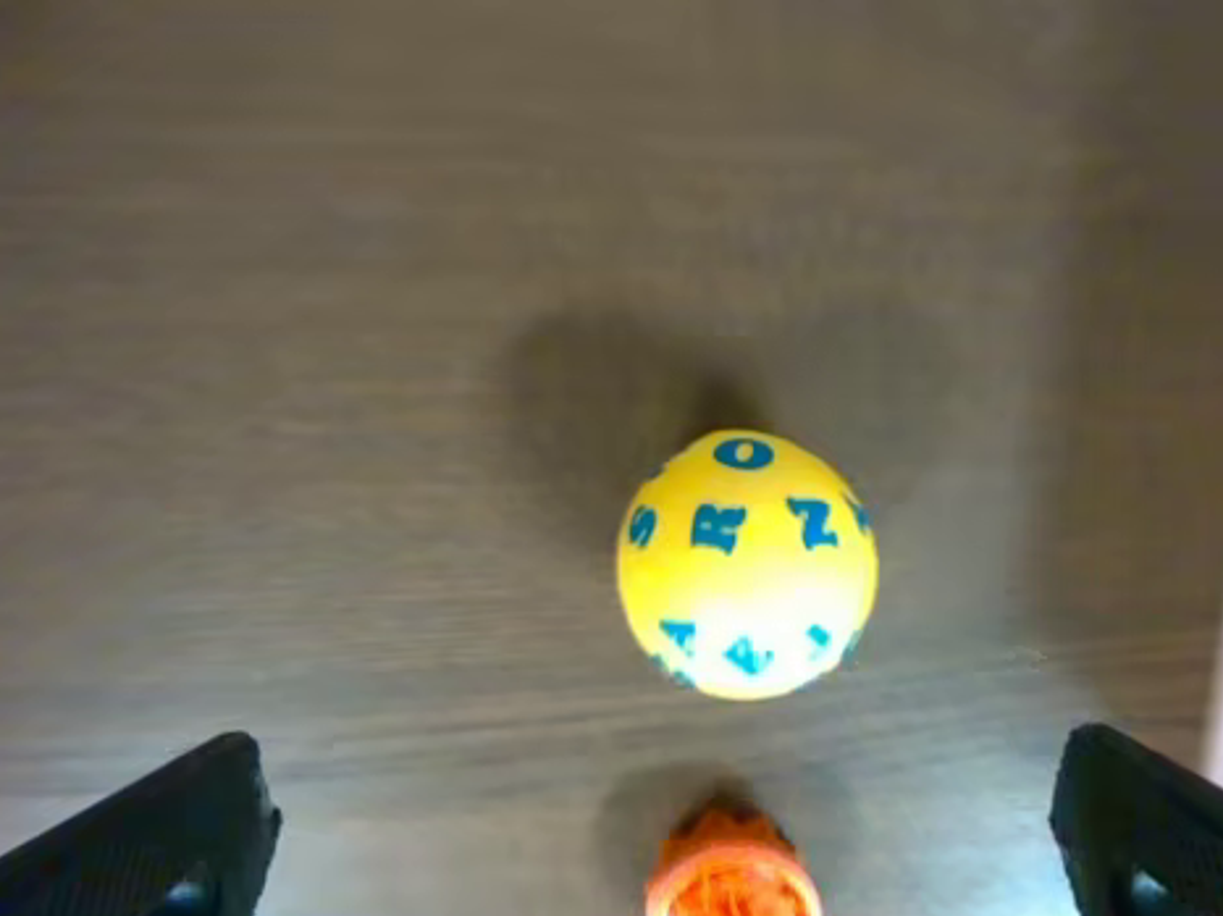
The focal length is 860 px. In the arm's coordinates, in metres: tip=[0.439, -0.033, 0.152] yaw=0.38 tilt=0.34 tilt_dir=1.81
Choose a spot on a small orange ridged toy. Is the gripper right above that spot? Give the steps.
Small orange ridged toy: at (730, 891)
Where the gripper would land: (647, 566)
Offset right in the image ~ 0.025 m
Offset up in the image ~ -0.104 m
Image right, in the arm's axes = (cos(yaw), sin(yaw)) = (cos(0.38), sin(0.38)) = (0.929, 0.371)
Image up, in the arm's axes = (-sin(yaw), cos(yaw)) = (-0.371, 0.929)
Move = offset right * image right + offset up * image up = 0.025 * (0.929, 0.371) + (-0.104) * (-0.371, 0.929) = (0.062, -0.087) m
Target = tip + move = (0.439, -0.033) + (0.062, -0.087) = (0.501, -0.120) m
Length of the move = sqrt(0.062**2 + (-0.087)**2) = 0.107 m
Lined up (within 0.02 m)? 0.107 >= 0.02, so no
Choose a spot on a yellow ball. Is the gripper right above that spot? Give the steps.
Yellow ball: at (749, 560)
Where the gripper would land: (647, 566)
Offset right in the image ~ 0.022 m
Offset up in the image ~ 0.004 m
Image right, in the arm's axes = (cos(yaw), sin(yaw)) = (cos(0.38), sin(0.38)) = (0.929, 0.371)
Image up, in the arm's axes = (-sin(yaw), cos(yaw)) = (-0.371, 0.929)
Move = offset right * image right + offset up * image up = 0.022 * (0.929, 0.371) + 0.004 * (-0.371, 0.929) = (0.019, 0.012) m
Target = tip + move = (0.439, -0.033) + (0.019, 0.012) = (0.458, -0.021) m
Length of the move = sqrt(0.019**2 + 0.012**2) = 0.022 m
Lined up (within 0.02 m)? 0.022 >= 0.02, so no
